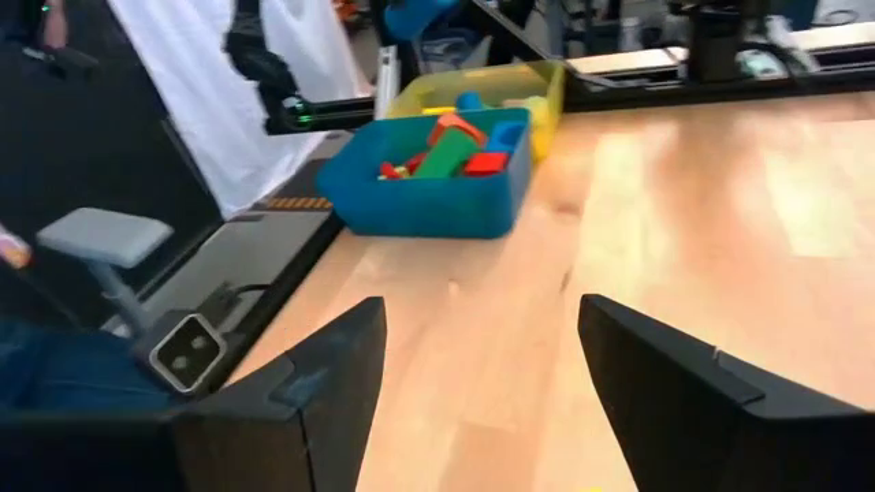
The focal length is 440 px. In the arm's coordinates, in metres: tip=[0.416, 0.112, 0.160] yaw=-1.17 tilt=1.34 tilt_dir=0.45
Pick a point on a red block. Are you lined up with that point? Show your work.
Red block: at (487, 163)
Going straight down, the gripper lands: below the image
Offset right in the image ≈ 0.016 m
Offset up in the image ≈ 0.261 m
Image right, in the arm's axes = (cos(yaw), sin(yaw)) = (cos(-1.17), sin(-1.17)) = (0.390, -0.921)
Image up, in the arm's axes = (-sin(yaw), cos(yaw)) = (0.921, 0.390)
Move = offset right * image right + offset up * image up = 0.016 * (0.390, -0.921) + 0.261 * (0.921, 0.390) = (0.247, 0.087) m
Goal = tip + move = (0.416, 0.112) + (0.247, 0.087) = (0.663, 0.199) m
Distance to move = sqrt(0.247^2 + 0.087^2) = 0.262 m
Lined up (within 0.02 m)? 0.262 >= 0.02, so no
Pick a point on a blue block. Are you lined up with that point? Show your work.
Blue block: at (509, 130)
Going straight down, the gripper lands: below the image
Offset right in the image ≈ 0.043 m
Offset up in the image ≈ 0.319 m
Image right, in the arm's axes = (cos(yaw), sin(yaw)) = (cos(-1.17), sin(-1.17)) = (0.390, -0.921)
Image up, in the arm's axes = (-sin(yaw), cos(yaw)) = (0.921, 0.390)
Move = offset right * image right + offset up * image up = 0.043 * (0.390, -0.921) + 0.319 * (0.921, 0.390) = (0.311, 0.085) m
Goal = tip + move = (0.416, 0.112) + (0.311, 0.085) = (0.727, 0.197) m
Distance to move = sqrt(0.311^2 + 0.085^2) = 0.322 m
Lined up (within 0.02 m)? 0.322 >= 0.02, so no
